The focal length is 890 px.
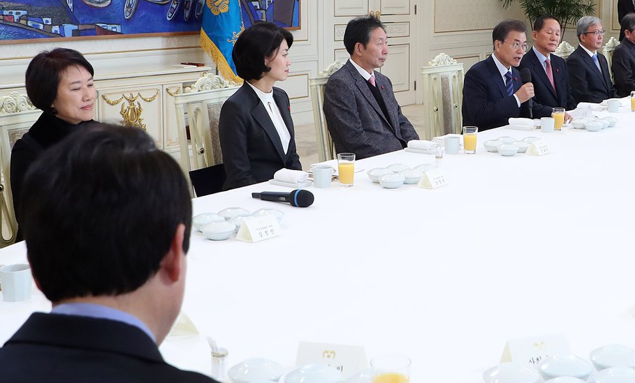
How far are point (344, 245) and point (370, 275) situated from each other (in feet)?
0.89

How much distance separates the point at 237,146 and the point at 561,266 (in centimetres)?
183

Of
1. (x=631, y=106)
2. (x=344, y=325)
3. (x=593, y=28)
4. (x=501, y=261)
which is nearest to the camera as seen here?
(x=344, y=325)

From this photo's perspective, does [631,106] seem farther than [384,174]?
Yes

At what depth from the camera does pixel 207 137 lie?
4032 mm

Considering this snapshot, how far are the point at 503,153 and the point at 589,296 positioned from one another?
1.73 m

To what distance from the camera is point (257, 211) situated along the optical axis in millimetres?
2828

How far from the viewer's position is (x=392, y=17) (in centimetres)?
914

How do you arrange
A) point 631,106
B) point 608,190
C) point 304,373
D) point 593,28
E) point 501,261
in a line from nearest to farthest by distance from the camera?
1. point 304,373
2. point 501,261
3. point 608,190
4. point 631,106
5. point 593,28

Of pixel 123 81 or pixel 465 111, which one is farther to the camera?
pixel 123 81

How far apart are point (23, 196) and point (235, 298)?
1.00 meters

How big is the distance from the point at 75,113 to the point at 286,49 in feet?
3.48

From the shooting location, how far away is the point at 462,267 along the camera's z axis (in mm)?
2237

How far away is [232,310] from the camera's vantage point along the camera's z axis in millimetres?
2023

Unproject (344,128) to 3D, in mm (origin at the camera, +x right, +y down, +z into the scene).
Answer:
(135, -309, 4315)

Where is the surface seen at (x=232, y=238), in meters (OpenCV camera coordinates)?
(-0.23, 0.13, 2.60)

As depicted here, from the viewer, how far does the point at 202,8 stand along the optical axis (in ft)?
23.3

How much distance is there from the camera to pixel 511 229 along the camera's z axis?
2.56m

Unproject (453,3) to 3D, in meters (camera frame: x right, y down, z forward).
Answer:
(1.55, -2.16, 9.99)

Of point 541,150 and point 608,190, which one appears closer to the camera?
point 608,190

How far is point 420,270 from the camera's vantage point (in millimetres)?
2229

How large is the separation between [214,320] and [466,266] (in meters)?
0.66

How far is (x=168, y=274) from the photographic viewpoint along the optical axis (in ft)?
3.84
